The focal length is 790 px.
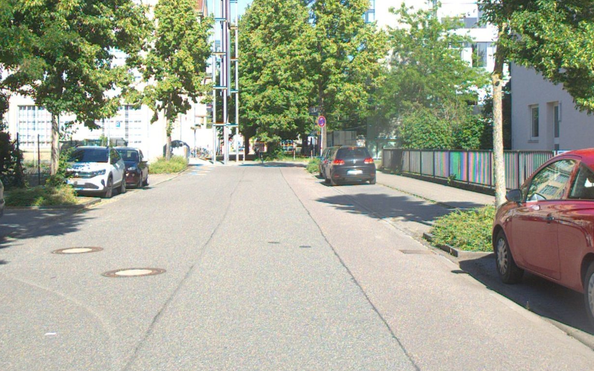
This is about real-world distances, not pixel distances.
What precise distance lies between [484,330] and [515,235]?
227 cm

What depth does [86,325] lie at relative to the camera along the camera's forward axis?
6735 mm

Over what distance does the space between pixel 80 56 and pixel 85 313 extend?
14.4m

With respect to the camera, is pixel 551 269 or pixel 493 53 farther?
pixel 493 53

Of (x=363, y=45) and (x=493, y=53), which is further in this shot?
(x=363, y=45)

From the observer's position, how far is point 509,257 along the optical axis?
8.93 m

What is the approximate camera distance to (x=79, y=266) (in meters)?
10.1

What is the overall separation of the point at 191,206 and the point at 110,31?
18.6 feet

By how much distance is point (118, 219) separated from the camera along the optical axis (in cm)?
1669

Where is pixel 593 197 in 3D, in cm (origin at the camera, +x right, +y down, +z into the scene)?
(257, 10, 688)

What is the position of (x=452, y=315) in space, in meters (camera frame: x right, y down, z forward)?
(1.40, 1.12, 7.23)

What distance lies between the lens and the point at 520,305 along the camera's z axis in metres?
7.83

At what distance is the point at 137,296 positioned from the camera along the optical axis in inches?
315

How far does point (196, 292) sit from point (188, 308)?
78cm

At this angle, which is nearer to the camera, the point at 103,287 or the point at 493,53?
the point at 103,287

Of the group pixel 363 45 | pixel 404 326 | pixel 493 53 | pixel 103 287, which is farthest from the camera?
pixel 363 45

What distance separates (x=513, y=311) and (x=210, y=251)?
4.94 m

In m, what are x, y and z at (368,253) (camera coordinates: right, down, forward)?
(1.01, 0.90, 11.22)

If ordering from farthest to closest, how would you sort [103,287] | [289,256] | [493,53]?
[493,53]
[289,256]
[103,287]

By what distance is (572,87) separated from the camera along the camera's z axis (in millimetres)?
12072

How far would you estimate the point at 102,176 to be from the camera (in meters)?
23.3

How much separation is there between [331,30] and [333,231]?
31480 mm

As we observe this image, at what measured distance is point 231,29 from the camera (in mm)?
73379
